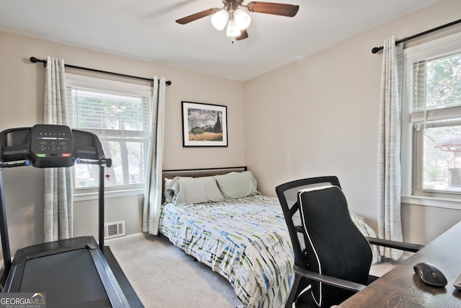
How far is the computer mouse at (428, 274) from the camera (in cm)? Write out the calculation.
Edges: (418, 262), (443, 287)
True size ≈ 12.9 cm
Apparent size = √((443 − 418)² + (287 − 262)²) = 35 px
Focal length ≈ 250 px
Distance = focal length × true size / apparent size = 250 × 12.9 / 35 = 92.1 cm
